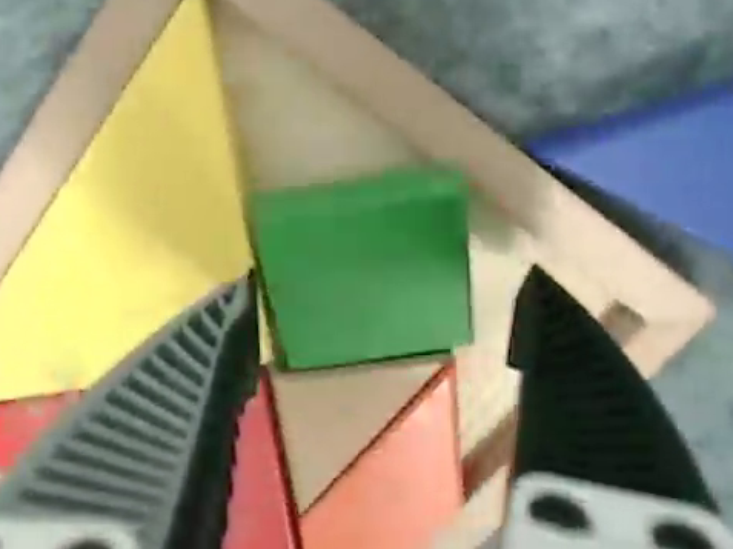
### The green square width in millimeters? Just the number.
35

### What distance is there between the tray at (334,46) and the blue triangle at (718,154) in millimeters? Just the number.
61

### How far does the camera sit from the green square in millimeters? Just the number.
117

